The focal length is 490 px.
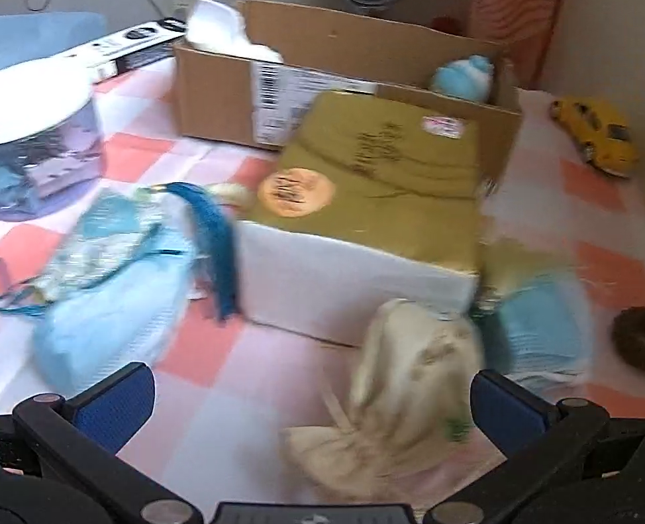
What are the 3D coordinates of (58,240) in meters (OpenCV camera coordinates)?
(-0.153, -0.012, 0.257)

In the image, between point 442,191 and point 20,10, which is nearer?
point 442,191

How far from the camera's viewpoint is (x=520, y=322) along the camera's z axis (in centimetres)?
19.3

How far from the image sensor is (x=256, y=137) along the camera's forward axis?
1.055ft

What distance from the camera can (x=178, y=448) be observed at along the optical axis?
17.8 cm

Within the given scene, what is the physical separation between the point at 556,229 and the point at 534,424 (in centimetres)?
23.6

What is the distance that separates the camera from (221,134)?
0.326 metres

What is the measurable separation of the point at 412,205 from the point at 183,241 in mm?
99

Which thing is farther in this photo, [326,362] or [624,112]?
[624,112]

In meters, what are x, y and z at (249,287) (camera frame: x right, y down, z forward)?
(-0.031, 0.011, 0.211)

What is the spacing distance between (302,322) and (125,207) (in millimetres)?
105

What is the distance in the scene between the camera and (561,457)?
6.8 centimetres

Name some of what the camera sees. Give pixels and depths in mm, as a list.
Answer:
- cream drawstring pouch (398,399): 157 mm

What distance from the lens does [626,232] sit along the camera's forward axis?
0.998ft

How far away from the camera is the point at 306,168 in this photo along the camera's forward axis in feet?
0.706

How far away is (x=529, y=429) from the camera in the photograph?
96 millimetres

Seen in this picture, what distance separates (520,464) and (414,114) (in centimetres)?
22.5

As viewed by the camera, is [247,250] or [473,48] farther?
[473,48]
